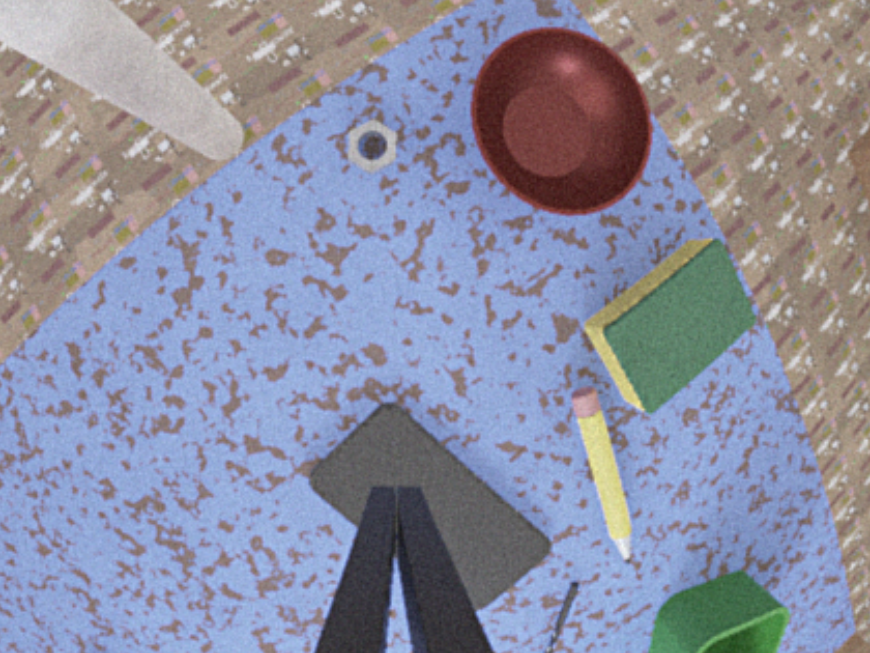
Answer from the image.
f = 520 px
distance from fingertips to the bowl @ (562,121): 23.6 centimeters
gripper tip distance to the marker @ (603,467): 18.6 centimeters
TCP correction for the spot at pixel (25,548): left 28.3 centimeters and down 14.0 centimeters
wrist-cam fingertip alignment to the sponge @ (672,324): right 16.0 centimeters and up 4.4 centimeters
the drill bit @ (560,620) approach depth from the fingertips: 12.9 centimeters
